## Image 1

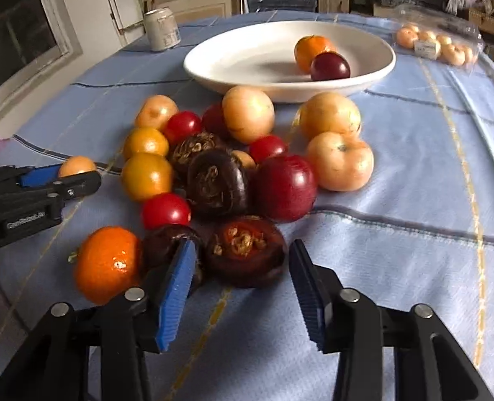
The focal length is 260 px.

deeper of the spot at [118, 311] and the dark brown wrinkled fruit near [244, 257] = dark brown wrinkled fruit near [244, 257]
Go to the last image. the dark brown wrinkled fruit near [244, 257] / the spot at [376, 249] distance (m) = 0.08
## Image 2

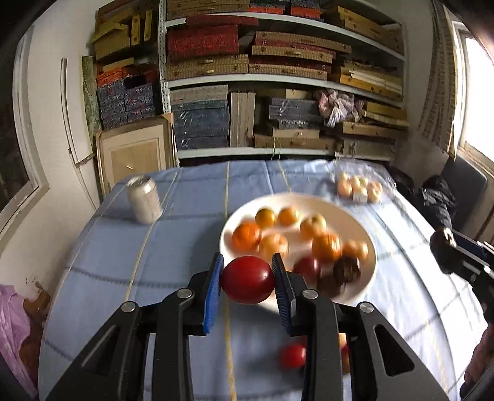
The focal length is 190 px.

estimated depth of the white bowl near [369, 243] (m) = 0.28
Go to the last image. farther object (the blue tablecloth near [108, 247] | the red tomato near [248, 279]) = blue tablecloth
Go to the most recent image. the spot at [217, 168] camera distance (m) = 0.56
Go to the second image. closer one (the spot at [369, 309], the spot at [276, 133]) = spot at [369, 309]
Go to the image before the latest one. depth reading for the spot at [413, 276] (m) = 0.12
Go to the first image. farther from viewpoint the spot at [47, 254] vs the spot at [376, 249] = spot at [47, 254]
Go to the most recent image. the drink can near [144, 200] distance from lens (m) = 0.33
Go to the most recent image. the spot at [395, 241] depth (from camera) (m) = 0.32
